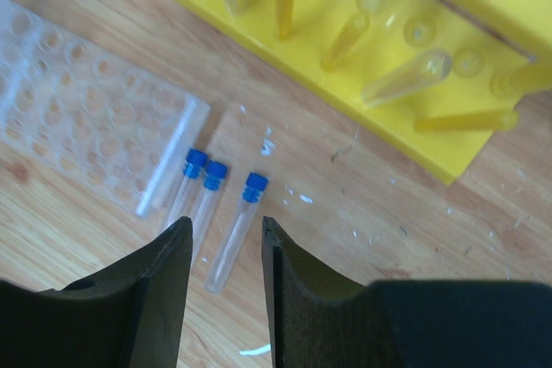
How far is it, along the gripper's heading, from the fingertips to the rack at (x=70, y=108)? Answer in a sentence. The gripper's remaining advance to be level with the rack at (x=70, y=108) is 3.8 inches.
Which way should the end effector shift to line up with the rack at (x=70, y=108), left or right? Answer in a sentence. The rack at (x=70, y=108) is positioned to the gripper's left.
